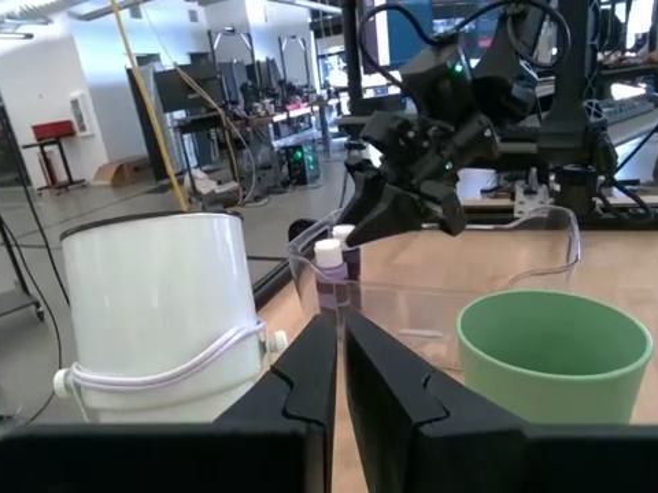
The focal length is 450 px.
Question: Find the distance between the surface at (x=165, y=304) and the surface at (x=634, y=347).
[A] 9 cm [B] 15 cm [C] 23 cm
Answer: [C] 23 cm

Question: Let me know the depth of the surface at (x=603, y=416).
[A] 21 cm [B] 10 cm
Answer: [A] 21 cm

Question: What's the distance to the surface at (x=594, y=114) from the camera position?
[A] 66 cm [B] 264 cm [C] 33 cm [D] 132 cm
Answer: [A] 66 cm

